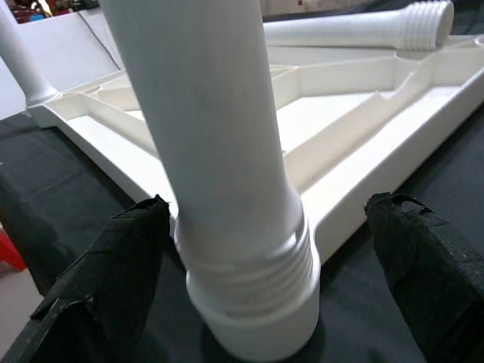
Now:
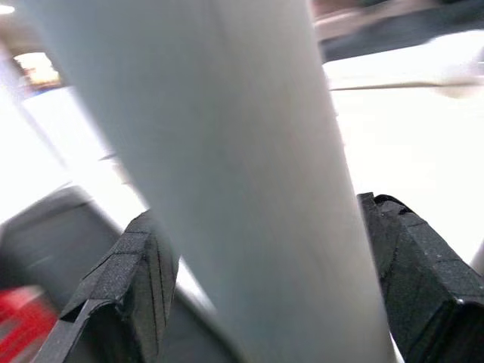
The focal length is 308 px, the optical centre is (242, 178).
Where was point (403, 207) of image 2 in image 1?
on the gripper
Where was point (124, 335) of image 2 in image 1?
on the gripper
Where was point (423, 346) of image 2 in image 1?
on the gripper
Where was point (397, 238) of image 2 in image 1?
on the gripper
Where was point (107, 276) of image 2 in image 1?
on the gripper
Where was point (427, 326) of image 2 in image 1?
on the gripper
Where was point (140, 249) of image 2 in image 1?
on the gripper
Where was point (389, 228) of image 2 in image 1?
on the gripper
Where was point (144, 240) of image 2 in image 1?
on the gripper
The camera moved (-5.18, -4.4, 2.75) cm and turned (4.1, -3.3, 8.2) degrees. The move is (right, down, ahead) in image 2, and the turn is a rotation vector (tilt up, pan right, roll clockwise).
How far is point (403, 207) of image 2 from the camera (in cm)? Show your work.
Match in image 1: it moves with the camera, so can't triangulate
Depth by eye ≈ 7.9 cm
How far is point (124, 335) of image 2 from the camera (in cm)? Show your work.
Match in image 1: it moves with the camera, so can't triangulate
Depth by eye ≈ 6.2 cm
